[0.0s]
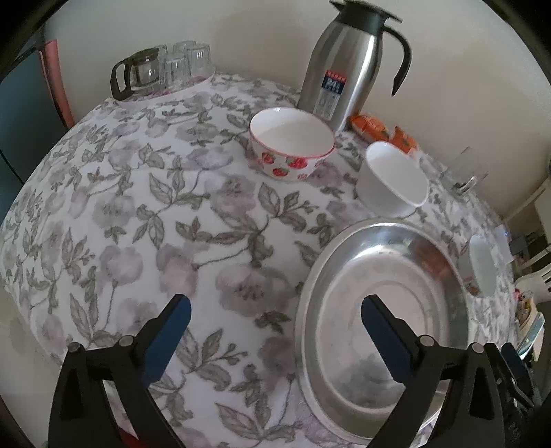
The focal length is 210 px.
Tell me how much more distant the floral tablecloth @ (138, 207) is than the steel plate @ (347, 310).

approximately 0.039 metres

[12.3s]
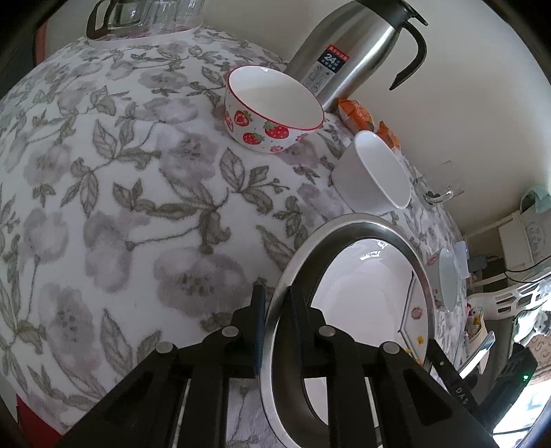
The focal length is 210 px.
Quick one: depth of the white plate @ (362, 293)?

approximately 0.186 metres

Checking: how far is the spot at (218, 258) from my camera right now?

approximately 0.169 metres

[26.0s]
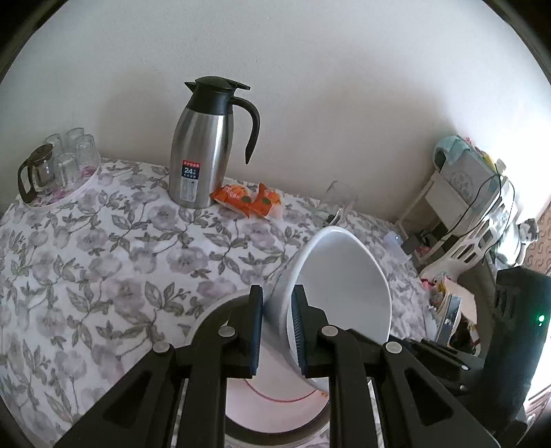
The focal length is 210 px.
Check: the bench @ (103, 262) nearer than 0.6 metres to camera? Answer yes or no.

yes

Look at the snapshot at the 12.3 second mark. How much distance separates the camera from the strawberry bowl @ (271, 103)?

approximately 0.239 metres

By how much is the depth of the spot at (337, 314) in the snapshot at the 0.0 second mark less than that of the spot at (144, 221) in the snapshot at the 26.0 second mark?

0.188 metres

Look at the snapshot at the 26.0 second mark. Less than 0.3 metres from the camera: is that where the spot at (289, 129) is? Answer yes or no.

no

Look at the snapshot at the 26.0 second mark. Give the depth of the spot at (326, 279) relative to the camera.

approximately 0.177 metres

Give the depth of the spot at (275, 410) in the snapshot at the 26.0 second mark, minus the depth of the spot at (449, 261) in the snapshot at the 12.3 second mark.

-0.098 metres

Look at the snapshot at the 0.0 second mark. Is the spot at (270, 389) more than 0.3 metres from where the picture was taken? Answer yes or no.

no

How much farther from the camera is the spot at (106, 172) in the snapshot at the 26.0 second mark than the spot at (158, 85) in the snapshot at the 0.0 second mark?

0.075 metres

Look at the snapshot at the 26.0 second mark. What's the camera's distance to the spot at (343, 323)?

approximately 0.175 metres

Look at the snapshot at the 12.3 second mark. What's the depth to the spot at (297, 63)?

approximately 0.262 metres

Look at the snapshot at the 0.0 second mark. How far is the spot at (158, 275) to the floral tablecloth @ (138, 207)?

approximately 0.098 metres

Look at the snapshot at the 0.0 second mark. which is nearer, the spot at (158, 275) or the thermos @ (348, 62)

the spot at (158, 275)

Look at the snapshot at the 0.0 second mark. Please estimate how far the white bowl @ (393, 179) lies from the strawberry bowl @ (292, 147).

approximately 0.176 metres

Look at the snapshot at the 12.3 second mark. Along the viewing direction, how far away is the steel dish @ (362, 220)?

approximately 0.169 metres

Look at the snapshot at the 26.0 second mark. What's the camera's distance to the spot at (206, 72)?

approximately 0.367 metres

